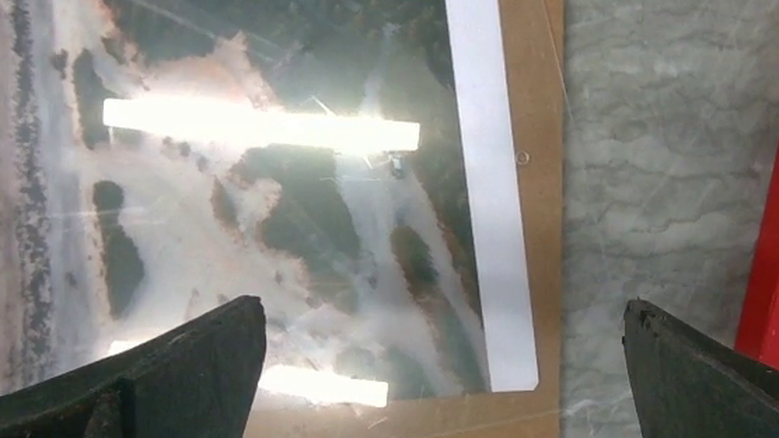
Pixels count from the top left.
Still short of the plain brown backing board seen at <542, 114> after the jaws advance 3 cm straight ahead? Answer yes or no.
yes
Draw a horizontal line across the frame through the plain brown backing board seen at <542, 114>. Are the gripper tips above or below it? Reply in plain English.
In the frame, the gripper tips are below the plain brown backing board seen at <542, 114>.
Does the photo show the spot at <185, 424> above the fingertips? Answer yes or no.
No.
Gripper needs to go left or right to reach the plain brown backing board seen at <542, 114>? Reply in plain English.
Right, that's it.
